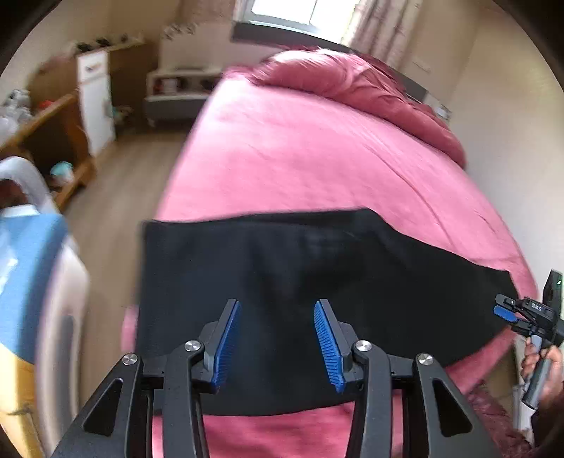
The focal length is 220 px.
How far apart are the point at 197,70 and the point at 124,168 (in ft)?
2.807

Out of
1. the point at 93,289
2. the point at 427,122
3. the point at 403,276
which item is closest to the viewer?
the point at 403,276

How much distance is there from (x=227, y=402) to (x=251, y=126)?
542 millimetres

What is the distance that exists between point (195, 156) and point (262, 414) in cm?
41.2

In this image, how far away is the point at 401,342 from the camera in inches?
8.23

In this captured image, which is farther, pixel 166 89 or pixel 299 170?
pixel 166 89

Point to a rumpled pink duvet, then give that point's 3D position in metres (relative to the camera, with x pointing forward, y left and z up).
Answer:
[353,84], at (0.852, -0.400, 0.849)

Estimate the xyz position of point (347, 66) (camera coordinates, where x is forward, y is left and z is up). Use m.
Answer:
(0.845, -0.390, 0.993)

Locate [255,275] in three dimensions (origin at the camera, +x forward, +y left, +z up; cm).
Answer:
(20.9, 2.1, -2.9)

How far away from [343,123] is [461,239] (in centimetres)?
54.0

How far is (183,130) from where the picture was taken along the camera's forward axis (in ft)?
4.280

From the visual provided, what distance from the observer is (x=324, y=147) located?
472mm

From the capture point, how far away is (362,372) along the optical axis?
0.216ft

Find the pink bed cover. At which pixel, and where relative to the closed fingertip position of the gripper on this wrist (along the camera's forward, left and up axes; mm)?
(300, 157), offset (281, -47, 213)

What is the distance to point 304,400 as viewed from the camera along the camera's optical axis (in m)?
0.151

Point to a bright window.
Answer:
[292, 11]

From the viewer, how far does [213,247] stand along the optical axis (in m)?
0.217

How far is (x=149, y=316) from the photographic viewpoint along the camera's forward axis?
0.170 m

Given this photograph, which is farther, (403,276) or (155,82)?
(155,82)

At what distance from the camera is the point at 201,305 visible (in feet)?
0.600

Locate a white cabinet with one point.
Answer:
(94,98)
